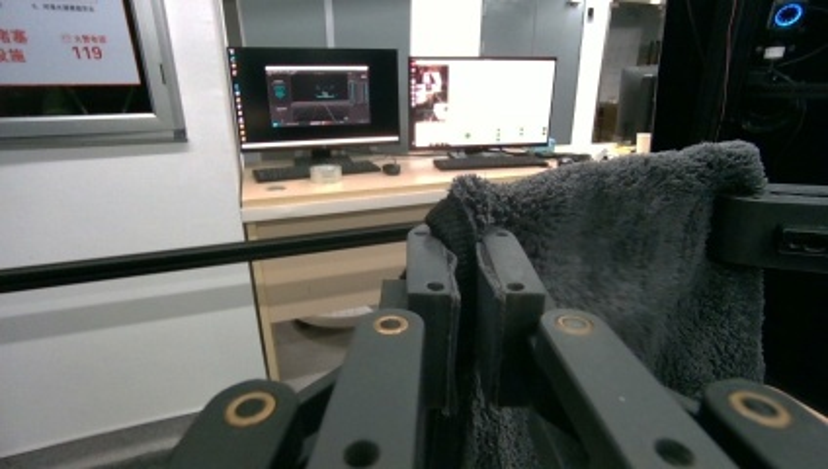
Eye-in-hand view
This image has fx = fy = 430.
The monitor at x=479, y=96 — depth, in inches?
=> Approximately 67.3 inches.
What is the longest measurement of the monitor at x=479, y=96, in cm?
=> Approximately 61.1 centimeters.
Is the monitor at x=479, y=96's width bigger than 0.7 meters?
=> No.
